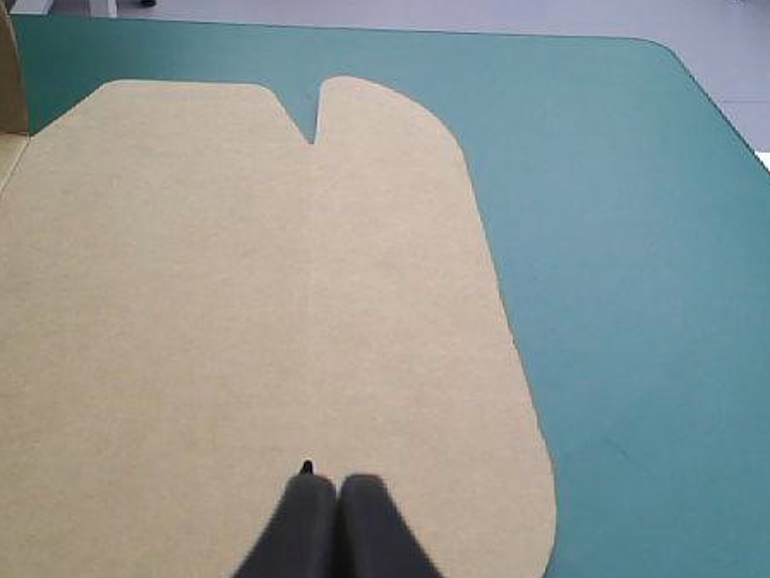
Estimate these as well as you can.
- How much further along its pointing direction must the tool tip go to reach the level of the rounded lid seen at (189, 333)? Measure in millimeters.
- Roughly 269 millimeters.
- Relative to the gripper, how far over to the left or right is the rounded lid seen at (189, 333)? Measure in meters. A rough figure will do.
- Maybe 0.07 meters to the left.
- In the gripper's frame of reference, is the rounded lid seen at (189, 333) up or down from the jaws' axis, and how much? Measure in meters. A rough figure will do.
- You'd move 0.08 meters down.
